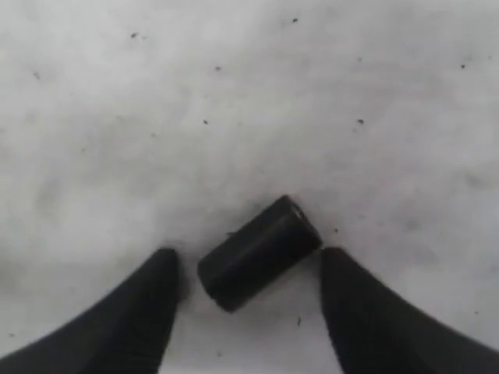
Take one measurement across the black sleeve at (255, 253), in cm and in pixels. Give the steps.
Real span ≈ 1.7 cm
Edges: (237, 229), (274, 279)
Span in pixels = sqrt((274 - 237)^2 + (279 - 229)^2) = 62 px
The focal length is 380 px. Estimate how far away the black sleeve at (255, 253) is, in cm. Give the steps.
Depth = focal length * real span / span in pixels = 380 * 1.7 / 62 = 10.4 cm
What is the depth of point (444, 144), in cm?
11.6
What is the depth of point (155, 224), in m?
0.12
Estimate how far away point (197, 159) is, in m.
0.11
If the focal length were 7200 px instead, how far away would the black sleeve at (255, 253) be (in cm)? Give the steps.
Depth = focal length * real span / span in pixels = 7200 * 1.7 / 62 = 197.4 cm
